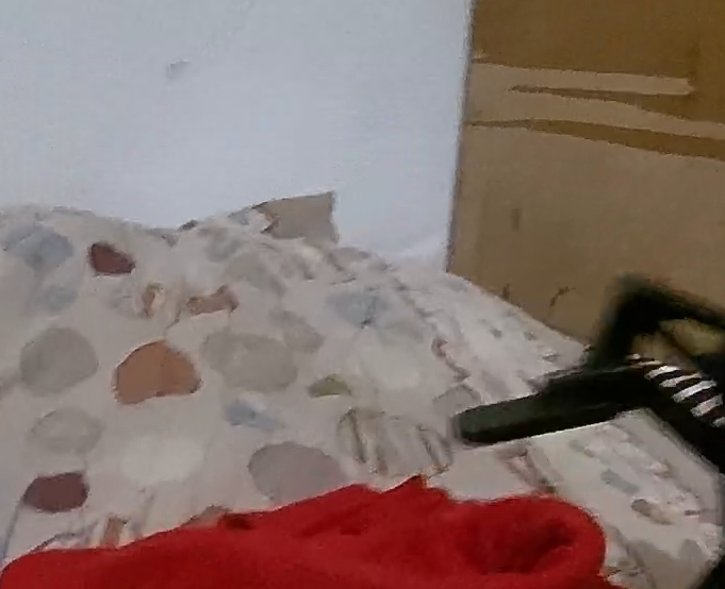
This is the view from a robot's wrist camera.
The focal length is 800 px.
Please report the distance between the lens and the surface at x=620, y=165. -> About 128 centimetres.
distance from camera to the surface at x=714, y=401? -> About 23 centimetres.
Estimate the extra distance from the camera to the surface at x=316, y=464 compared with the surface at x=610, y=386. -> About 26 centimetres.
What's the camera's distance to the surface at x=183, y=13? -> About 142 centimetres.
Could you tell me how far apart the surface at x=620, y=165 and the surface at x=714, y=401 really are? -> About 112 centimetres.
